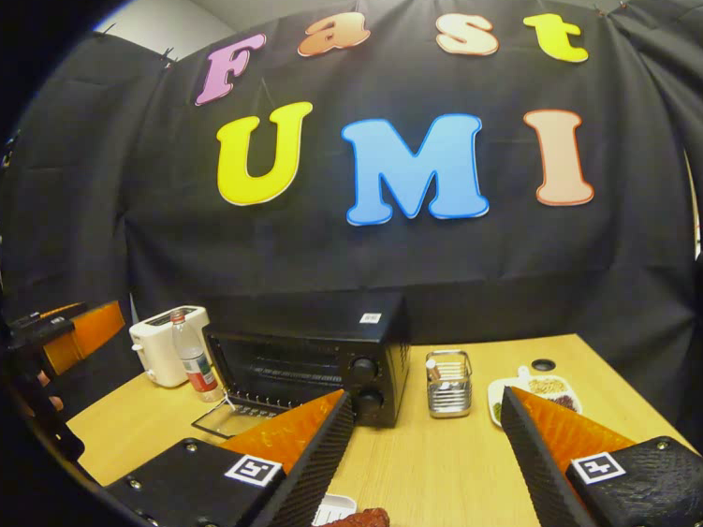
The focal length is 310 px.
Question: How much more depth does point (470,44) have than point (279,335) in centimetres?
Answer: around 11.5 cm

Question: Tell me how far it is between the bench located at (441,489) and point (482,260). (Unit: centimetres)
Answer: around 52.9 cm

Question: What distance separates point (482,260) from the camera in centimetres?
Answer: around 62.4 cm

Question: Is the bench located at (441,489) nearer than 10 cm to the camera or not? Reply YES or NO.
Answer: NO

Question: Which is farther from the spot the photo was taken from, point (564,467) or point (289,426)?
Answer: point (289,426)

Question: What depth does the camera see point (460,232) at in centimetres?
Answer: around 63.1 cm

